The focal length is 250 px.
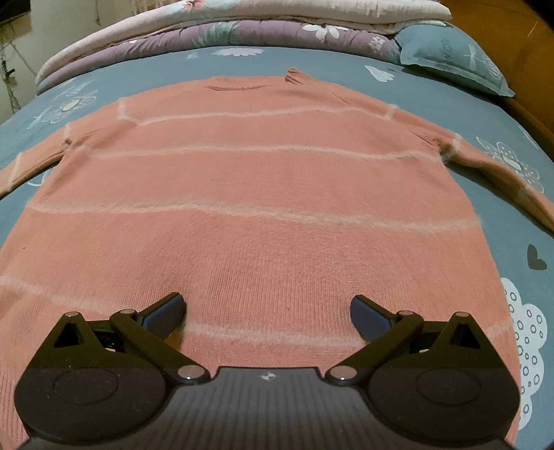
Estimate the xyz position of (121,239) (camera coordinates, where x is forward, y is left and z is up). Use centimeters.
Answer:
(16.3, 10.6, -0.1)

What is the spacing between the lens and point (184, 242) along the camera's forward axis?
6.38 inches

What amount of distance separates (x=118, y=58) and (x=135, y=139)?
33.02 inches

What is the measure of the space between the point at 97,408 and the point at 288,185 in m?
0.18

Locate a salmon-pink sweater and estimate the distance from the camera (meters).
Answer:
(249, 193), 0.191 meters

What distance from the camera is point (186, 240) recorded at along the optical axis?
0.533 ft

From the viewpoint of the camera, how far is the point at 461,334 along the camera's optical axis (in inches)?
2.73

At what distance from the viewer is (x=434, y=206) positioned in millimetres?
183

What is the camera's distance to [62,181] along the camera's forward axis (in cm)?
21.0

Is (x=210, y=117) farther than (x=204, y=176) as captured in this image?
Yes

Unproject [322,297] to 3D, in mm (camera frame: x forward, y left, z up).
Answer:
(138, -30, -33)

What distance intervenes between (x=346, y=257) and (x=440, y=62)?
76.1cm

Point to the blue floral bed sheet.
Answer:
[501,114]

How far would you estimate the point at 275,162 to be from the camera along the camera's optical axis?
0.715ft

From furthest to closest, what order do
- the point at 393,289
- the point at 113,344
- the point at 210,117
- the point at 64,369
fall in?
the point at 210,117 > the point at 393,289 > the point at 113,344 > the point at 64,369

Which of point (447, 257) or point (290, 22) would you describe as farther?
point (290, 22)

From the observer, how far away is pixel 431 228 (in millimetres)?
169

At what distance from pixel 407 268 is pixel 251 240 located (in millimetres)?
104

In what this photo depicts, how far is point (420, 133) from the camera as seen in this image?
24.3 centimetres

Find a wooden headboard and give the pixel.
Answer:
[519, 41]

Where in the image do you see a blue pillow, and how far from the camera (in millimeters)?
(450, 58), 466 millimeters
